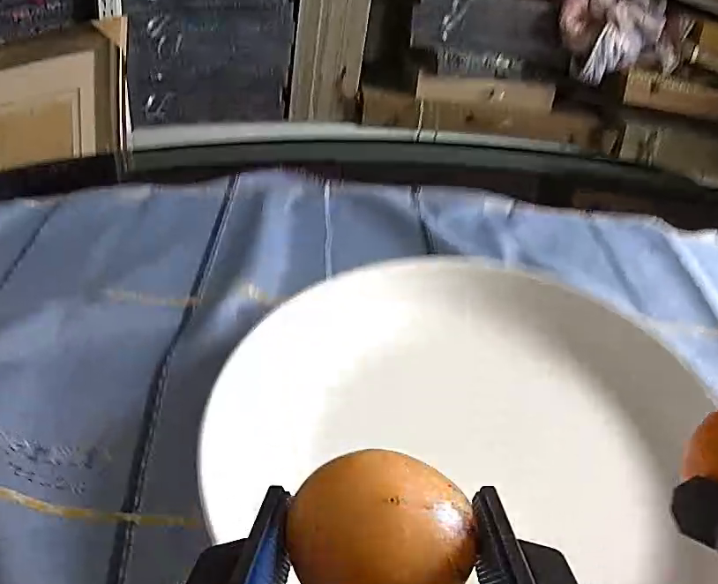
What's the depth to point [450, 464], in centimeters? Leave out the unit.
24.2
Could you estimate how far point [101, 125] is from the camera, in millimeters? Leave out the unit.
1104
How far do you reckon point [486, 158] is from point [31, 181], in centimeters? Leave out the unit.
107.8
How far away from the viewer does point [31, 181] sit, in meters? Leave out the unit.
0.508
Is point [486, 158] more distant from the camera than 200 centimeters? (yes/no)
No
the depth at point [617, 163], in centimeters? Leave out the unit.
132.9
